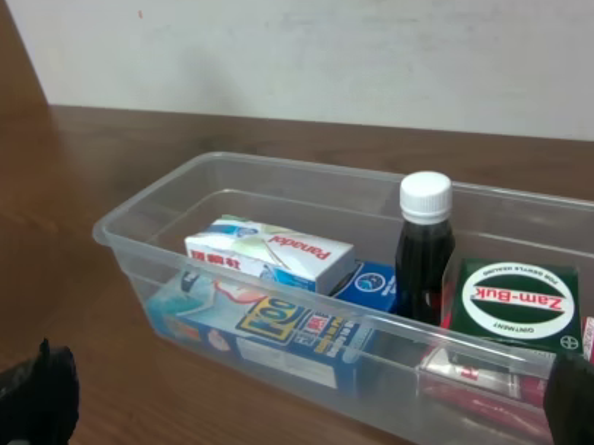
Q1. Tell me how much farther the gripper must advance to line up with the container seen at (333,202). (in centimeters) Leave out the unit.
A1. 25.7

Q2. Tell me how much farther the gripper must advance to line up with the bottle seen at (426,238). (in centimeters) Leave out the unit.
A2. 17.7

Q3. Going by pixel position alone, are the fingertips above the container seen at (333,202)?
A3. no

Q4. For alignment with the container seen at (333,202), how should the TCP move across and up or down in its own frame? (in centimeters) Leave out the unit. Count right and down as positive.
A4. (1.5, 6.8)

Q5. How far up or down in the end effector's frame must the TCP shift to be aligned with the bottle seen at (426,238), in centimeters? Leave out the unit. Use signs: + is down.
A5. 5.7

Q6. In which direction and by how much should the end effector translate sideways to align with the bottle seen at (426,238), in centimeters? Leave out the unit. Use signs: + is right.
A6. 6.7

